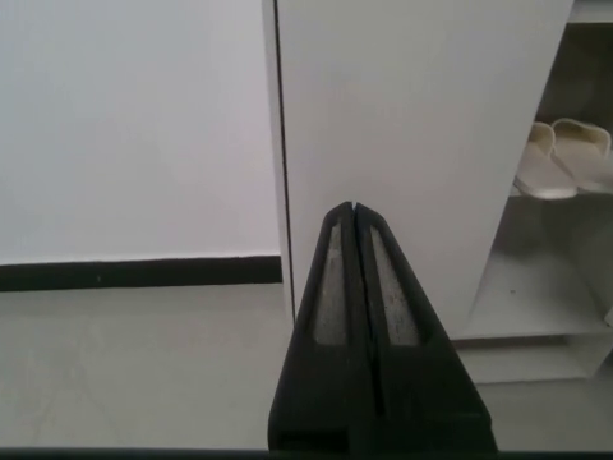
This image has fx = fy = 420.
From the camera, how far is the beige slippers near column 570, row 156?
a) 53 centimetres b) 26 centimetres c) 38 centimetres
a

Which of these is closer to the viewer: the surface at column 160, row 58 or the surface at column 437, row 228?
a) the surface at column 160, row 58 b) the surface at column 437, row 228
b

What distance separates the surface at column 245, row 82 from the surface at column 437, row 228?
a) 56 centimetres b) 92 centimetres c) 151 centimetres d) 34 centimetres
d

